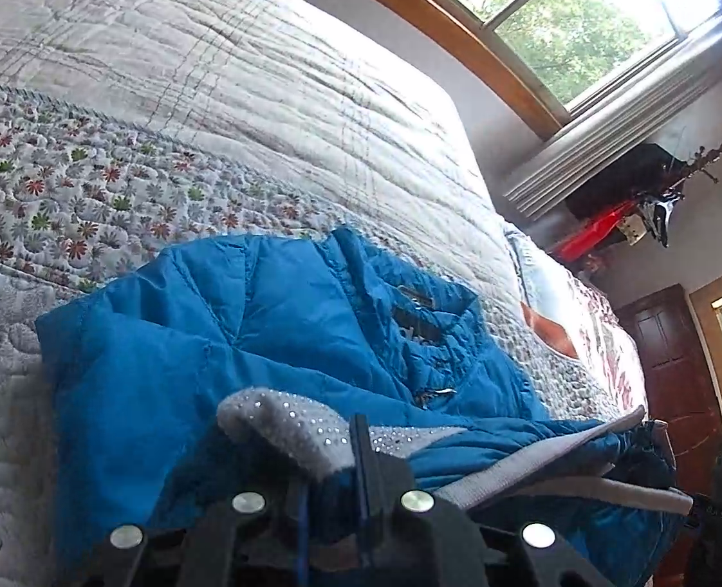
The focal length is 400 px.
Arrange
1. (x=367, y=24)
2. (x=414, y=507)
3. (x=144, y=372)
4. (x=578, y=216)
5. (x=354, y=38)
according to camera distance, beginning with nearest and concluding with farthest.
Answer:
(x=414, y=507), (x=144, y=372), (x=354, y=38), (x=367, y=24), (x=578, y=216)

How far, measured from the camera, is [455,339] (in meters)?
0.367

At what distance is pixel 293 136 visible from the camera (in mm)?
398

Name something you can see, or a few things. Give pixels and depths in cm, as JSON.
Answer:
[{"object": "blue jacket", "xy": [226, 347], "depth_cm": 19.4}]

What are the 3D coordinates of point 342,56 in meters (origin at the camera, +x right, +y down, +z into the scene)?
(-0.025, -0.426, 0.616)

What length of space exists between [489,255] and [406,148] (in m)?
0.199

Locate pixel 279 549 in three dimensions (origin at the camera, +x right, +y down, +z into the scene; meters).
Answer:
(-0.015, 0.049, 0.064)

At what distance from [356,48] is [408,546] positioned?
825 mm

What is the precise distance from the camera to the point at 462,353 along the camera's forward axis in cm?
35.8

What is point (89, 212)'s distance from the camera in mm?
217

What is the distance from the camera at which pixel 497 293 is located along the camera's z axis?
51.4 centimetres

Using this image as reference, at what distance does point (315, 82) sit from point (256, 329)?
423 millimetres

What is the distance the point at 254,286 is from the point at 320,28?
650 millimetres

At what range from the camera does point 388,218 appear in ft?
1.409

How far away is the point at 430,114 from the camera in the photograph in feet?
2.367

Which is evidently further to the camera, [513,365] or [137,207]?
[513,365]

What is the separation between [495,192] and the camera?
196.1 centimetres

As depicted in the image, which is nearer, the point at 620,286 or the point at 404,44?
the point at 404,44
